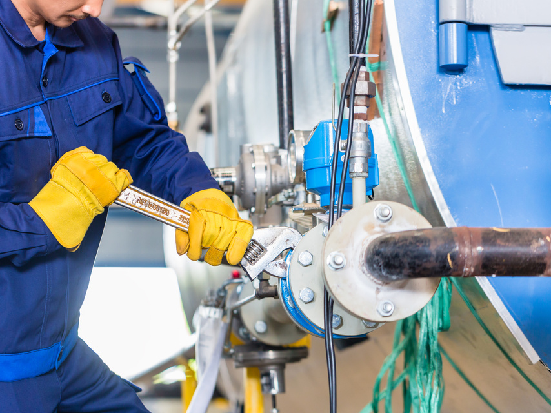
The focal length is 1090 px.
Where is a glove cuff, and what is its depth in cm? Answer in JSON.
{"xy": [64, 213], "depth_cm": 167.8}
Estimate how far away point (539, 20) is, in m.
1.660
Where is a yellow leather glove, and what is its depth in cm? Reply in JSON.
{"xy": [79, 194], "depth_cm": 167.8}
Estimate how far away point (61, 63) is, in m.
1.858
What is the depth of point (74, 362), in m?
1.883
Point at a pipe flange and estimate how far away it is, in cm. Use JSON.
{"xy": [356, 272], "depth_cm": 155.8}
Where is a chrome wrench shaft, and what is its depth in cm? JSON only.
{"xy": [255, 251], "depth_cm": 172.8}
